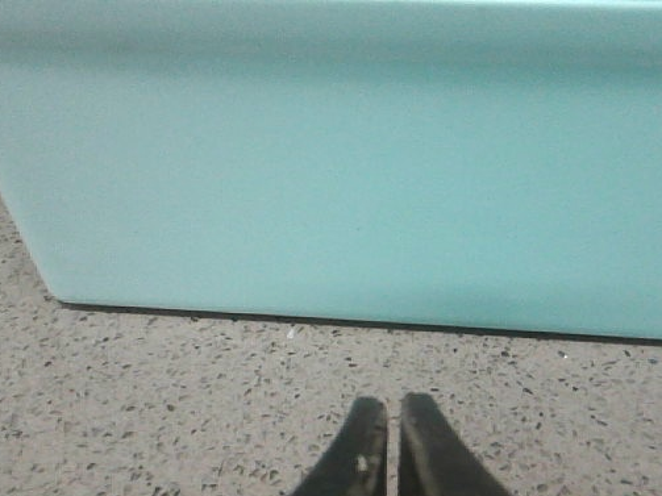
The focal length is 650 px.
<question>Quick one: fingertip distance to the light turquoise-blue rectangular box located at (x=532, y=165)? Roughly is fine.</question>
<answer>0.09 metres</answer>
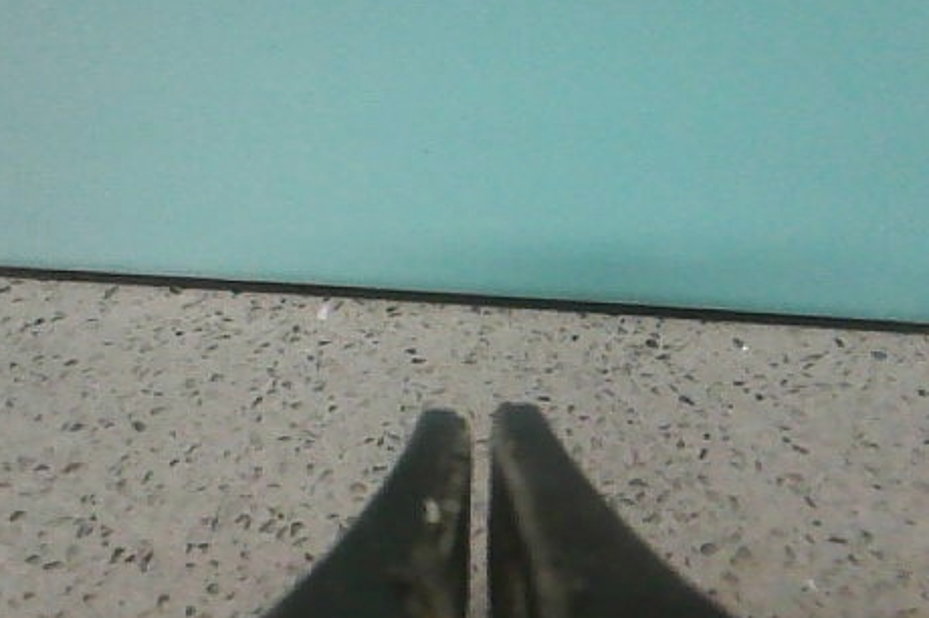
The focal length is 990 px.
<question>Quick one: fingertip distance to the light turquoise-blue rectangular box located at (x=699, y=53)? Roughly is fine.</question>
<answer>0.09 metres</answer>
